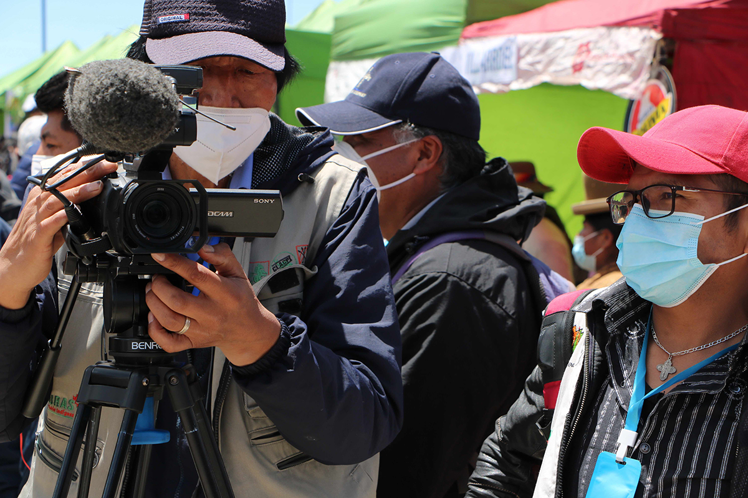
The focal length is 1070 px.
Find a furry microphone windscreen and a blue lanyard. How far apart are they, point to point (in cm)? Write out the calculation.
Furry microphone windscreen: at (122, 105), depth ≈ 99.1 cm
Blue lanyard: at (641, 394), depth ≈ 126.4 cm
Offset across the image ≈ 62.6 cm
Depth offset = 126.4 − 99.1 = 27.3 cm
Total distance = √(offset across the image² + depth offset²) = √(62.6² + 27.3²) = 68.3 cm
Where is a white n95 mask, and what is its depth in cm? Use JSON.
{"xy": [224, 140], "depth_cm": 125.6}
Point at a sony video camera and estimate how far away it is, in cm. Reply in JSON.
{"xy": [171, 202], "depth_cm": 103.8}
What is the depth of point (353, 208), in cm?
126.2
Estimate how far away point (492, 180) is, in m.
1.816
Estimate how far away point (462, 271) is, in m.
1.603
